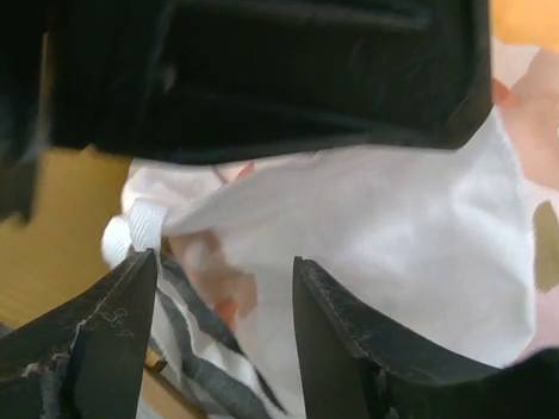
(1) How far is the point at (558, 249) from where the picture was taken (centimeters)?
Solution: approximately 17 centimeters
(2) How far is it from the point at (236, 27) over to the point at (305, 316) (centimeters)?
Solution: approximately 7 centimeters
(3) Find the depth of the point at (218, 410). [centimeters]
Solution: approximately 21 centimeters
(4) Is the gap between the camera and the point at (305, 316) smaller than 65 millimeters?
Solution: no
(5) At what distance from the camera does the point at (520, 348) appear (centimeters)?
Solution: approximately 16 centimeters
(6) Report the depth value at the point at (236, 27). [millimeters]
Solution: approximately 75 millimeters
